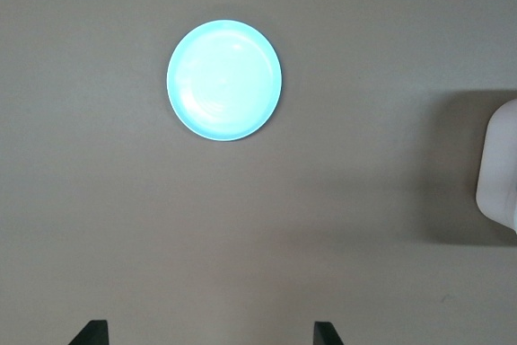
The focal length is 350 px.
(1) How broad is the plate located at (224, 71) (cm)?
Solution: 18.5 cm
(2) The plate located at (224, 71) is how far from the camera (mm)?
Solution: 566 mm
